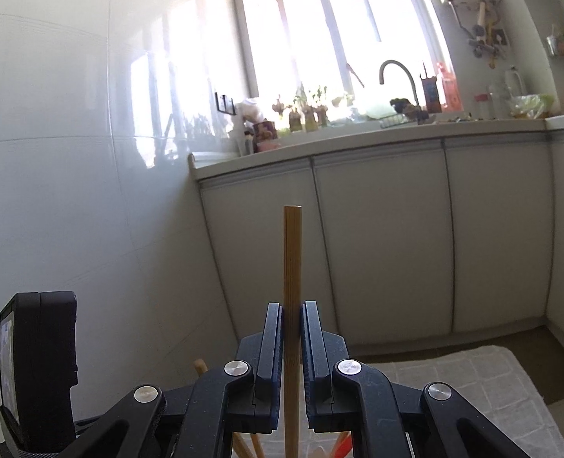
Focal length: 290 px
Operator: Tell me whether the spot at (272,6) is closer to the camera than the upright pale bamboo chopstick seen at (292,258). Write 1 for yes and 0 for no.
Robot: 0
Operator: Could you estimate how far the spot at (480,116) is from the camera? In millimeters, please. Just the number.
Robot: 1075
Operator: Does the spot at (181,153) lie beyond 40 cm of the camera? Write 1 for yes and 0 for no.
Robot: 1
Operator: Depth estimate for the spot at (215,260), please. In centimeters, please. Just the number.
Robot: 100.0
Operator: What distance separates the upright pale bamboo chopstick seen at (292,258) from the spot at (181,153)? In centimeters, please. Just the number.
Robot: 89.3
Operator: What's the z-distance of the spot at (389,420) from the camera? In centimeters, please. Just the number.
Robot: 4.7
